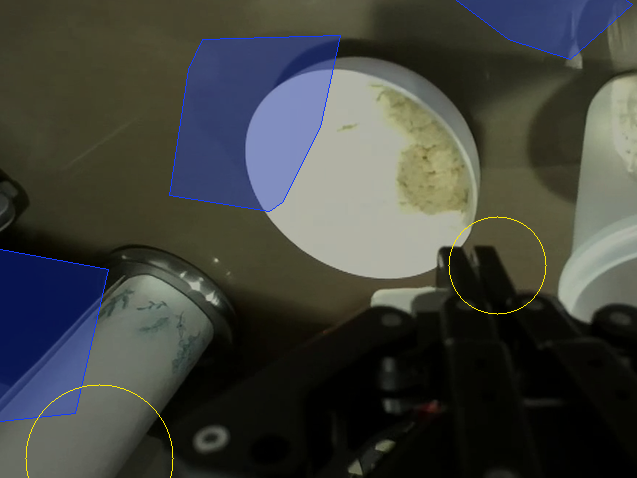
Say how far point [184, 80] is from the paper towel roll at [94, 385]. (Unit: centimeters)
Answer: That's roughly 29.3 centimetres.
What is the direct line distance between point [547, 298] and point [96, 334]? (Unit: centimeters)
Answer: The distance is about 51.5 centimetres.
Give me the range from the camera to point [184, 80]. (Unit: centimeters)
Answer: Approximately 44.8 centimetres.
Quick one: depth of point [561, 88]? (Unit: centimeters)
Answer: It's roughly 33.2 centimetres from the lens.
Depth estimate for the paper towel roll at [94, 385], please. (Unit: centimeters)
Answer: The camera is 52.4 centimetres from the paper towel roll at [94, 385].
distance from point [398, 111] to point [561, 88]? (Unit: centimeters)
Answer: That's roughly 10.9 centimetres.
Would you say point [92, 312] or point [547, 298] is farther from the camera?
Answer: Point [92, 312], it's more distant.
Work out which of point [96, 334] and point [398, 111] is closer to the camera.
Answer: Point [398, 111] is nearer.
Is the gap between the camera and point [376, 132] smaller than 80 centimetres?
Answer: yes
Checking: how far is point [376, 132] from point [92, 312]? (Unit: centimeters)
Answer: Straight line: 39.2 centimetres.
